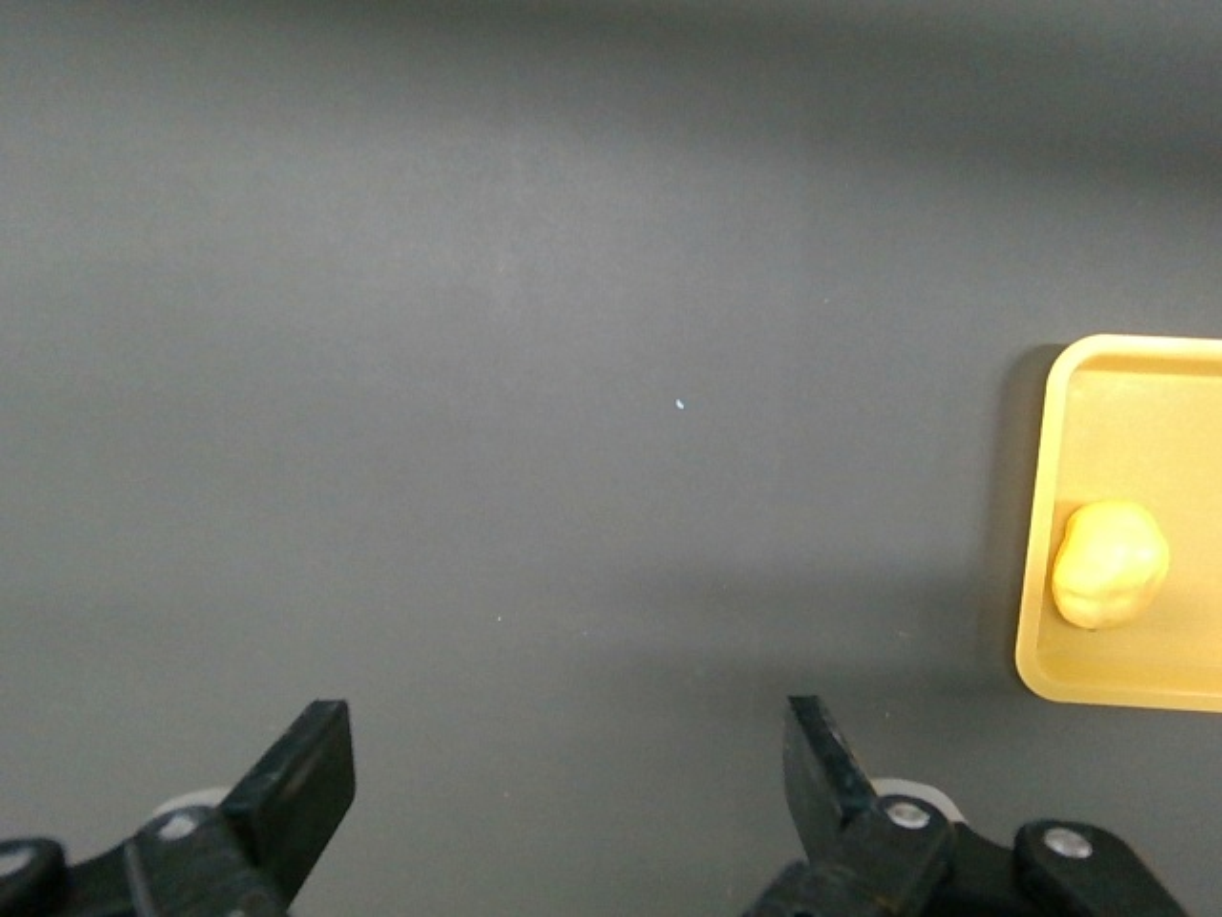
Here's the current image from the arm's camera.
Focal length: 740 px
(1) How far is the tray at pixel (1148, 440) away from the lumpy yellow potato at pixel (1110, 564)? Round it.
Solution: 11 centimeters
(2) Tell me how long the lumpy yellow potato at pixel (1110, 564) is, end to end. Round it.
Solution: 9 centimeters
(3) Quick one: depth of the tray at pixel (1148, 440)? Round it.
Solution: 53 centimeters
